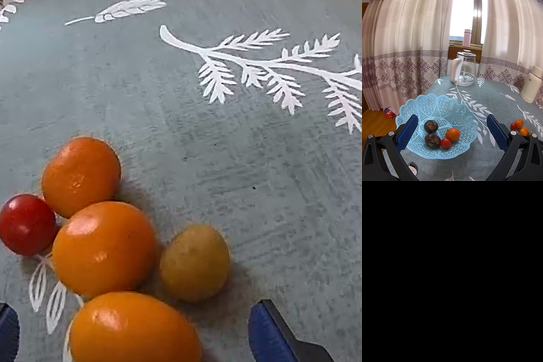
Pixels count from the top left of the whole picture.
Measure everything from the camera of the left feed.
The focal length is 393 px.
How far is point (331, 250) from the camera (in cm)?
13.4
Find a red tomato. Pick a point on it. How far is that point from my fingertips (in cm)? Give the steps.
Where the fingertips would meet: at (137, 311), depth ≈ 12.9 cm
Red tomato: at (27, 224), depth ≈ 17.9 cm
Forward = object depth - fingertip depth = 17.9 - 12.9 = 5.0 cm
Right of the fingertips ≈ -5.1 cm
Down from the fingertips ≈ -2.7 cm
Total distance = sqrt(forward^2 + right^2 + down^2) = sqrt(5.0^2 + (-5.1)^2 + (-2.7)^2) = 7.6 cm
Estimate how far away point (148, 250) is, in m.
0.147
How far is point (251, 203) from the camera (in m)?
0.162
